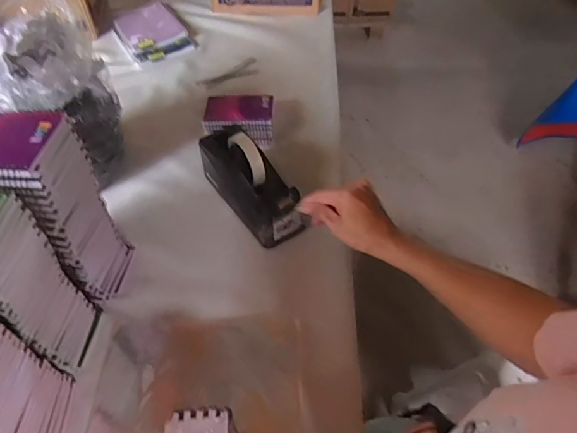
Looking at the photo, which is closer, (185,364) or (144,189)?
(185,364)

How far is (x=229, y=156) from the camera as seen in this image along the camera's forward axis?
628 mm

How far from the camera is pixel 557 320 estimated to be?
365 millimetres

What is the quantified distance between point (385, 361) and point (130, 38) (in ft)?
3.86

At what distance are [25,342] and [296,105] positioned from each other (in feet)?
2.04

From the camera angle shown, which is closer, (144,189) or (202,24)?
(144,189)

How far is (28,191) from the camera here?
0.39 meters

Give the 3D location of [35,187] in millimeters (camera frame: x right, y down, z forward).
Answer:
(-254, -29, 385)

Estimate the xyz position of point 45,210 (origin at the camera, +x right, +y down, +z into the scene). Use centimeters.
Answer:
(-25.9, -0.6, 41.0)

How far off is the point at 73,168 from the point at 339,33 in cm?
213.7

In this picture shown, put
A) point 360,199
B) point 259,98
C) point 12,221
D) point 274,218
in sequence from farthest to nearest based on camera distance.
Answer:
point 259,98 > point 274,218 > point 360,199 > point 12,221

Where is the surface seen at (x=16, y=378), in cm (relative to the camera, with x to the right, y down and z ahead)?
(-28.0, 16.7, 39.2)

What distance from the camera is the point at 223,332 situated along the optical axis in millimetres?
538

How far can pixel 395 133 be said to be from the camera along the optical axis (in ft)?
6.20

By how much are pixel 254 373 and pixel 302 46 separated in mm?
784

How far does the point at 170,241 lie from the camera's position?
63.1cm

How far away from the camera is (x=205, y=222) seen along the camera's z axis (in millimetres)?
652

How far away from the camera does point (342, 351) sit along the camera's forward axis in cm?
55.5

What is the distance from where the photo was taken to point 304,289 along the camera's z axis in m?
0.59

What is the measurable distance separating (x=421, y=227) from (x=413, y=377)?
58.2 cm

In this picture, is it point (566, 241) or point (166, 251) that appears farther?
point (566, 241)

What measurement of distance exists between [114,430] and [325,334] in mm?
335

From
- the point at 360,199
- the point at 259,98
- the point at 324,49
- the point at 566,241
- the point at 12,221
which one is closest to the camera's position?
the point at 12,221
